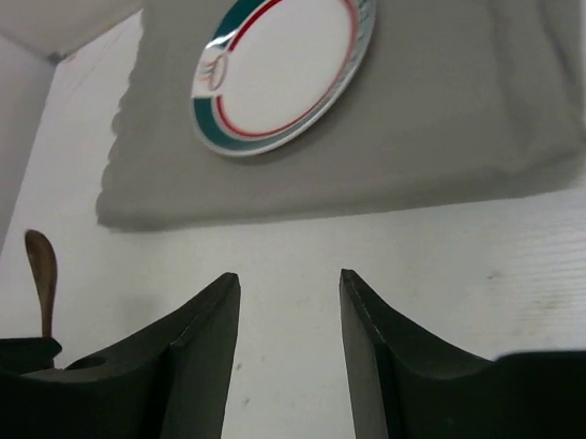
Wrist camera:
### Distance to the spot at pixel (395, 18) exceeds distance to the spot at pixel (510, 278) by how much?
3.5 inches

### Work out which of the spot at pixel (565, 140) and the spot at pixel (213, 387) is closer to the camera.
the spot at pixel (213, 387)

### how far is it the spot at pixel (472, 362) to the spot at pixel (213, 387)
2.4 inches

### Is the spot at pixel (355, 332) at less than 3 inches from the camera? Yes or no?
no

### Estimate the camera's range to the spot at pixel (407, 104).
11.5 inches

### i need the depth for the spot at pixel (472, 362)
2.7 inches

